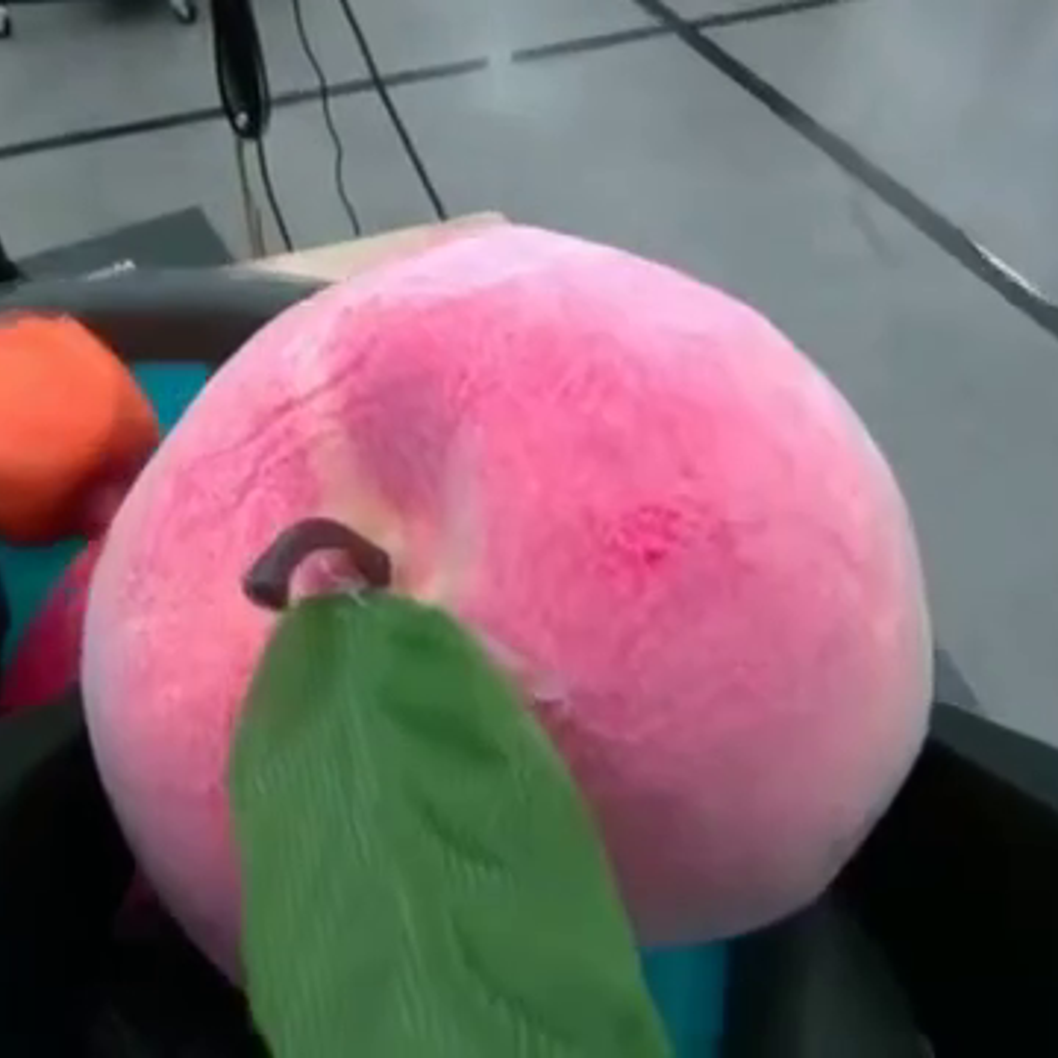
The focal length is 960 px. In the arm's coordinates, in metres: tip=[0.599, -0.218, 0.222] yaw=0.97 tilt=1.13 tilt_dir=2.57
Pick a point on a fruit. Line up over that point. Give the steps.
Fruit: pixel (192, 739)
Spot straight below the gripper: (492, 700)
Error right in the image ≈ -0.024 m
Error up in the image ≈ -0.024 m
Image right, in the arm's axes = (cos(yaw), sin(yaw)) = (cos(0.97), sin(0.97)) = (0.565, 0.825)
Image up, in the arm's axes = (-sin(yaw), cos(yaw)) = (-0.825, 0.565)
Move = error right × image right + error up × image up = -0.024 × (0.565, 0.825) + (-0.024) × (-0.825, 0.565) = (0.006, -0.033) m
Goal = tip + move = (0.599, -0.218) + (0.006, -0.033) = (0.605, -0.251) m
Distance to move = √(0.006² + (-0.033)²) = 0.034 m
Lined up before the move (within 0.02 m)? 0.034 ≥ 0.02, so no
